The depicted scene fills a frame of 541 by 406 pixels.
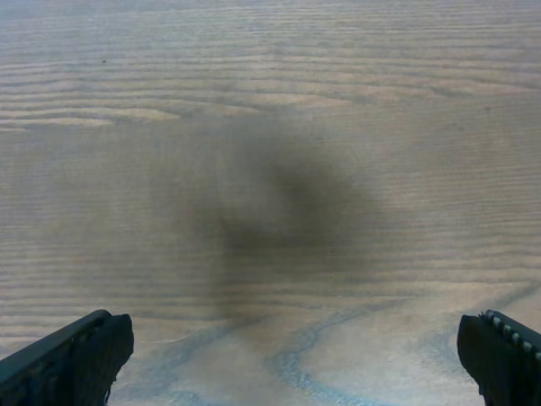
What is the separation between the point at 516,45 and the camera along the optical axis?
0.358m

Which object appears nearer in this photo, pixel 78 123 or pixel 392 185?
pixel 392 185

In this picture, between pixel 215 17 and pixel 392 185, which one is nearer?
pixel 392 185

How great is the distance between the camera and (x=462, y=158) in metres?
0.311

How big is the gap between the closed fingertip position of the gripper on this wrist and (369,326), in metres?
0.190

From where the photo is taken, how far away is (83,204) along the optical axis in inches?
12.33

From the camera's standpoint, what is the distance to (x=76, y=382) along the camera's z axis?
8.3 cm

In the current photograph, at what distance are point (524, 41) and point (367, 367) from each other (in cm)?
36.2

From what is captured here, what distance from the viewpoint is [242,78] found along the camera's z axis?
35.6 centimetres

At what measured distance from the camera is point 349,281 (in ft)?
0.908

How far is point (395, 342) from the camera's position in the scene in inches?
10.17

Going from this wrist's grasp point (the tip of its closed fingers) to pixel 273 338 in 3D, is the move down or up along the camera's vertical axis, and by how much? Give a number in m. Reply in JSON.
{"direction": "down", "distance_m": 0.064}

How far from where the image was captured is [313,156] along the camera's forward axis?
12.57 inches

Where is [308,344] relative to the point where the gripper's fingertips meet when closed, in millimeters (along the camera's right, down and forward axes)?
(21, 68, 166)

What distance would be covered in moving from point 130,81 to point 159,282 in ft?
0.653

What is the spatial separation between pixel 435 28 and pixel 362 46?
8.4 centimetres

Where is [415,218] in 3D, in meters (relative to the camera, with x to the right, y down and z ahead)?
(0.119, 0.013, 0.293)

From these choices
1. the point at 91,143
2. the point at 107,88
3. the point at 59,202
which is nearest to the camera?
the point at 59,202

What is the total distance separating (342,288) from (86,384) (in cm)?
21.5

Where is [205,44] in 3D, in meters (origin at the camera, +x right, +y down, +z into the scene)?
(-0.065, -0.160, 0.375)

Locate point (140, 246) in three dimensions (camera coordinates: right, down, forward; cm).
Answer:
(-10.2, 3.4, 29.6)

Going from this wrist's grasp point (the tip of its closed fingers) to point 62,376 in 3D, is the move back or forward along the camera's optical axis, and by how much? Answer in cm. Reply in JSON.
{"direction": "back", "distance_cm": 1.8}

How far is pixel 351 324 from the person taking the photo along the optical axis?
26.5 centimetres

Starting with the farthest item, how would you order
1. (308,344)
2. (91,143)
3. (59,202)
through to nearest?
(91,143) > (59,202) > (308,344)

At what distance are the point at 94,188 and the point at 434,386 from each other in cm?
30.5

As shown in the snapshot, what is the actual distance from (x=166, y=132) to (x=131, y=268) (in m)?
0.124
